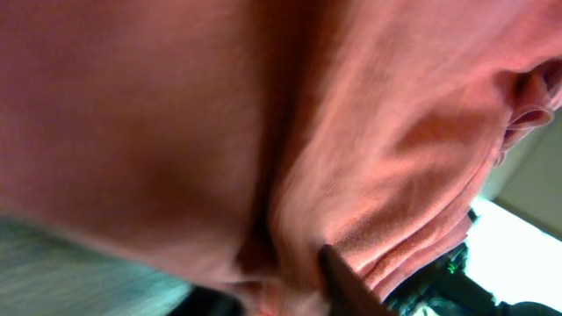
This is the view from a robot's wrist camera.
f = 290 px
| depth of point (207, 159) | 6.8 centimeters |
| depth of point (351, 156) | 10.7 centimeters |
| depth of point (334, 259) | 8.0 centimeters |
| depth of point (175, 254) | 7.6 centimeters |
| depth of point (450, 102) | 15.1 centimeters |
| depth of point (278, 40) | 6.5 centimeters |
